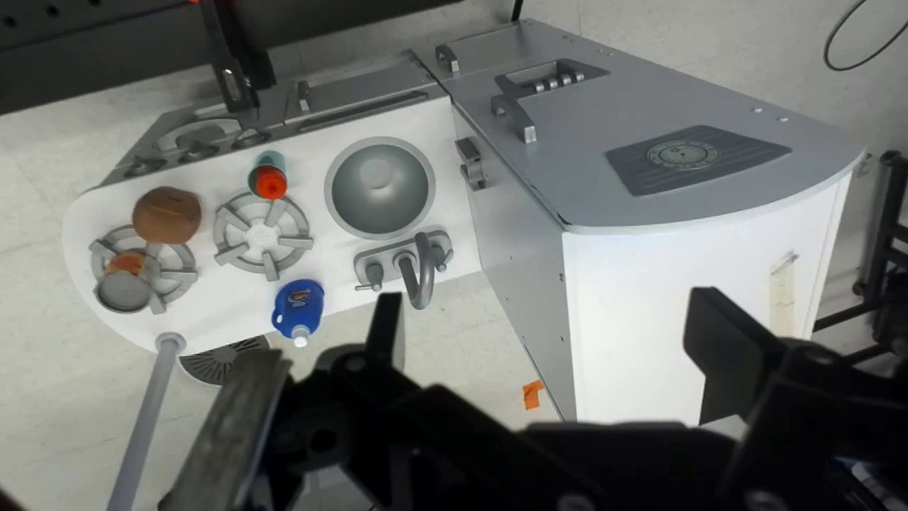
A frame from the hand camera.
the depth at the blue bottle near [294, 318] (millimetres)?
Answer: 739 mm.
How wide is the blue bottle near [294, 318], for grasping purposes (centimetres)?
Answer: 7.3 cm.
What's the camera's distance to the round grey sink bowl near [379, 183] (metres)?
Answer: 0.805 m.
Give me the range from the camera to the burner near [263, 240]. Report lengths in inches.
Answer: 29.6 in.
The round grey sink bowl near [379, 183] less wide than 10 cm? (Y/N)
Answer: N.
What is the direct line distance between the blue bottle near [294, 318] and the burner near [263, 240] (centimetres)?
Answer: 12.2 cm.
